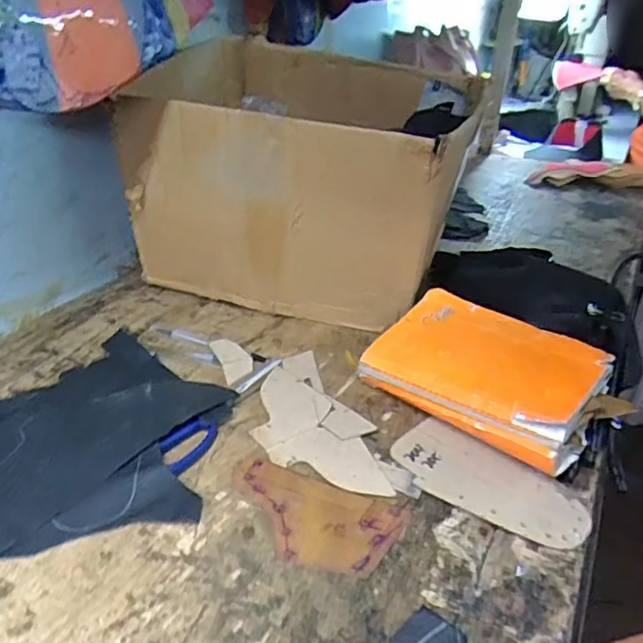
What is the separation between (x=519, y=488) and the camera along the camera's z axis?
1.537ft

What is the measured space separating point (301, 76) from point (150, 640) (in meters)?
0.758

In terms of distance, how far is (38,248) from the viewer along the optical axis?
67.4cm

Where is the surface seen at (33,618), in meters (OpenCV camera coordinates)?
(-0.183, 0.189, 0.365)

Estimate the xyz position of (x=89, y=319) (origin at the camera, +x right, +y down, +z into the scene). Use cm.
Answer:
(-27.6, -0.2, 68.1)

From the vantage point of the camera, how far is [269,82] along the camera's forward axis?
88.1cm

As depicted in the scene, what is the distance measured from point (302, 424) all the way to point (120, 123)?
1.236 feet

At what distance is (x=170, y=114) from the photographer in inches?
23.59

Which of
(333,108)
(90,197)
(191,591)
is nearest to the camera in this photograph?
(191,591)

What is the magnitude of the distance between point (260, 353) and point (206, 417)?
0.133 meters

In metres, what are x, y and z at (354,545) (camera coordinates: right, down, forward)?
(0.024, 0.163, 0.415)

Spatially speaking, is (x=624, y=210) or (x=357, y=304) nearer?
(x=357, y=304)

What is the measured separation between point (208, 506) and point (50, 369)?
259mm

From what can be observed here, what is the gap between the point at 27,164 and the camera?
63.5 centimetres

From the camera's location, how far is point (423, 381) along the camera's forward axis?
1.718 ft

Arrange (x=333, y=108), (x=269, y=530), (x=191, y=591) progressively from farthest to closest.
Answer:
(x=333, y=108), (x=269, y=530), (x=191, y=591)

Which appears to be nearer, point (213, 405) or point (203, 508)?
point (203, 508)

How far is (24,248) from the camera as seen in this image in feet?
2.153

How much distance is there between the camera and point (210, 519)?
436 mm

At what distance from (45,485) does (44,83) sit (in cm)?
31.2

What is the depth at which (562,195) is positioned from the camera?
1.080 m

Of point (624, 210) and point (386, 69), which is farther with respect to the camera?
point (624, 210)

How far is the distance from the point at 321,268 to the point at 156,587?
364 mm
